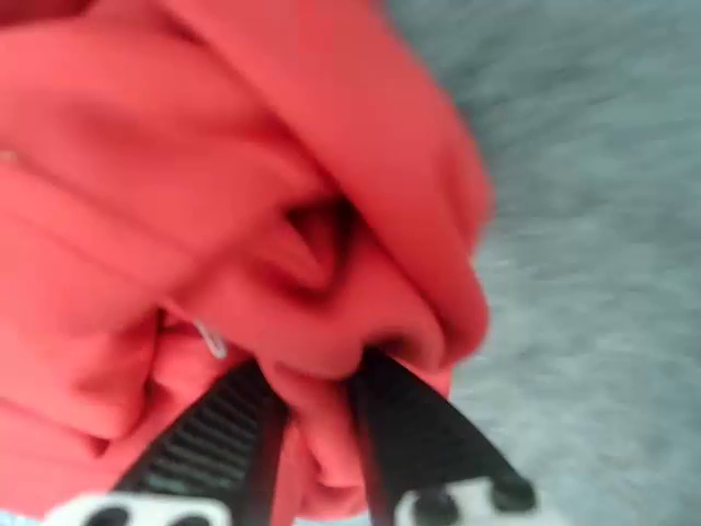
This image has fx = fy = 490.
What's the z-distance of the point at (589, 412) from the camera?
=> 16.3cm.
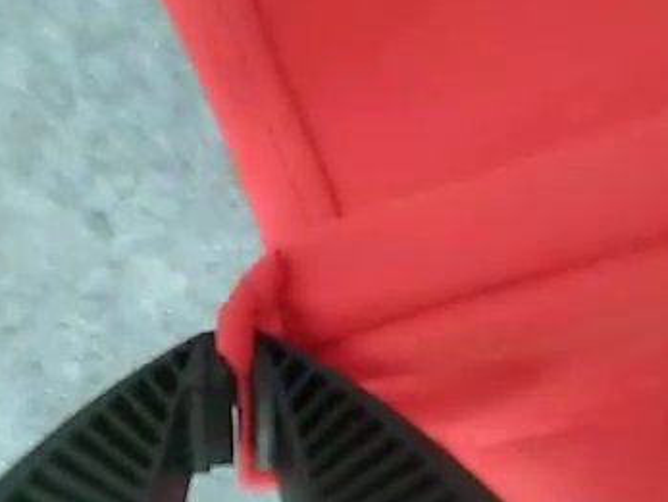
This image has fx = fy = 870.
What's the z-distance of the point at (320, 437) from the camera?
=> 10.9cm.
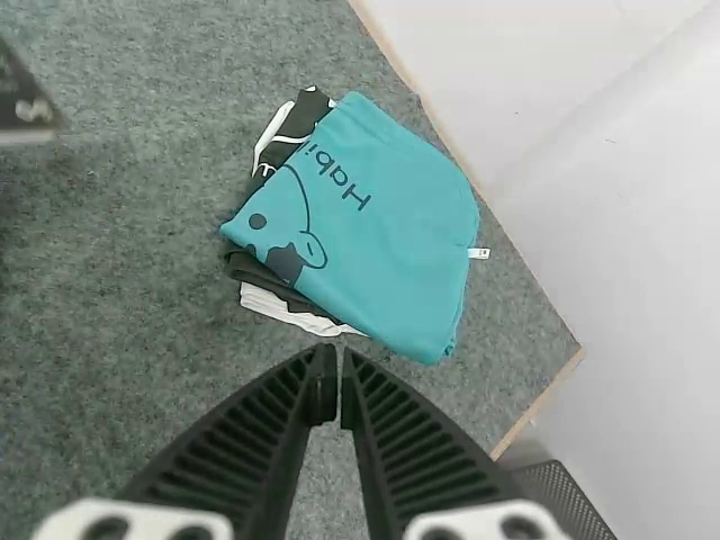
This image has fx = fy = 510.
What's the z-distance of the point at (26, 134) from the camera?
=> 12.6cm.
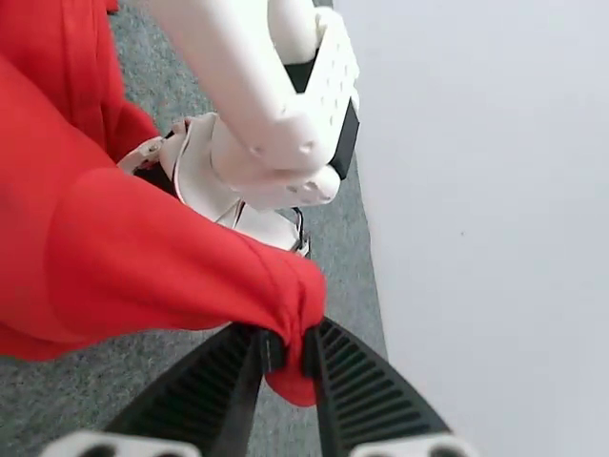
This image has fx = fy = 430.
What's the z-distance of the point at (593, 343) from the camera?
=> 47.5cm.
